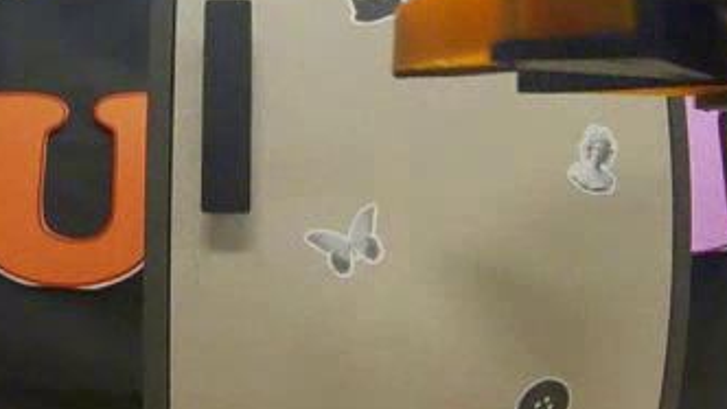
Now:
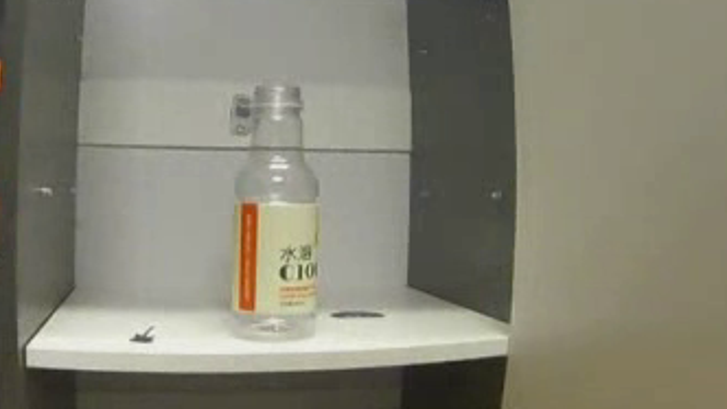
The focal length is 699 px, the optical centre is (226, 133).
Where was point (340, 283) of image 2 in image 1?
hidden
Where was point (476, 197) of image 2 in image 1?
hidden
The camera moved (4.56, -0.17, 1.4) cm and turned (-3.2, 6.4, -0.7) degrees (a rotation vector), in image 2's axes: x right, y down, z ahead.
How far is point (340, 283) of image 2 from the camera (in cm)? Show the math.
Match in image 1: hidden, so can't triangulate
Depth ~ 76.3 cm
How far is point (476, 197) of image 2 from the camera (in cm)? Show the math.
Match in image 1: hidden, so can't triangulate
Depth ~ 57.4 cm
